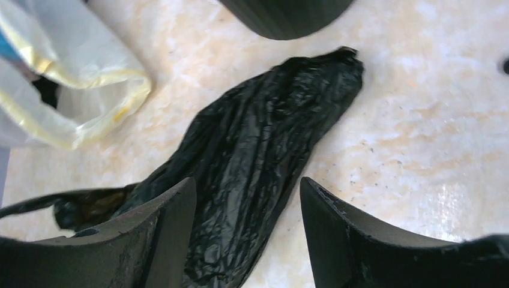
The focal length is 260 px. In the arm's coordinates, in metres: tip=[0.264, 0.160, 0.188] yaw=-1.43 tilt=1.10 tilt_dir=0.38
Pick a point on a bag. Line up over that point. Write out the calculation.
Bag: pixel (253, 135)
Going straight down, the gripper lands at: (313, 187)
Offset right in the picture ≈ -0.042 m
Offset up in the picture ≈ 0.050 m
Picture right, in the arm's axes = (cos(yaw), sin(yaw)) = (cos(-1.43), sin(-1.43)) = (0.140, -0.990)
Picture up, in the arm's axes = (-sin(yaw), cos(yaw)) = (0.990, 0.140)
Move = offset right × picture right + offset up × picture up = -0.042 × (0.140, -0.990) + 0.050 × (0.990, 0.140) = (0.044, 0.049) m
New position = tip + move = (0.264, 0.160) + (0.044, 0.049) = (0.308, 0.209) m
Length of the move = √(0.044² + 0.049²) = 0.066 m
Lined up already (within 0.02 m)? 0.066 ≥ 0.02, so no
